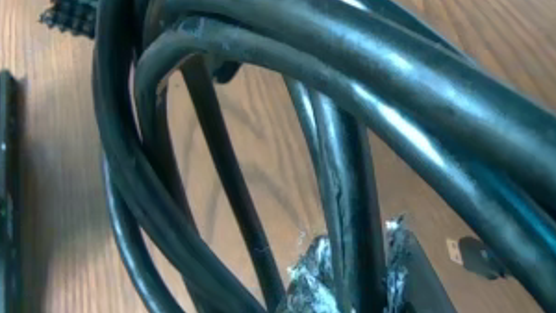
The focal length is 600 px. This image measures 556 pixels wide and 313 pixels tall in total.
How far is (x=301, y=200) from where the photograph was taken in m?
0.45

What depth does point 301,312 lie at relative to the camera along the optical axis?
0.07 meters

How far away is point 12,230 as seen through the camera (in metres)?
0.49

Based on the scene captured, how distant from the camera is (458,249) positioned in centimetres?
38.7

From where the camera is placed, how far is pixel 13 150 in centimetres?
56.8

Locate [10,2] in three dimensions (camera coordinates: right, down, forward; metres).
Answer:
(-0.331, -0.194, 0.775)

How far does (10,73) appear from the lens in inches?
26.62

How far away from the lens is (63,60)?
26.07 inches

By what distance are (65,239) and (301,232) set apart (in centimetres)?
19.2

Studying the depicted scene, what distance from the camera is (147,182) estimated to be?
0.13 meters

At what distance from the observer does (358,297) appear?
0.07 m

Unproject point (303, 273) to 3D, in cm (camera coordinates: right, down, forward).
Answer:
(0.4, 1.6, 8.5)

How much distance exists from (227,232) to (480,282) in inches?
7.17

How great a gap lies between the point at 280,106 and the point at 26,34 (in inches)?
14.37

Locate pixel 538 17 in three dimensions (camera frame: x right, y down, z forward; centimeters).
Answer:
(22.8, -12.1, 49.4)
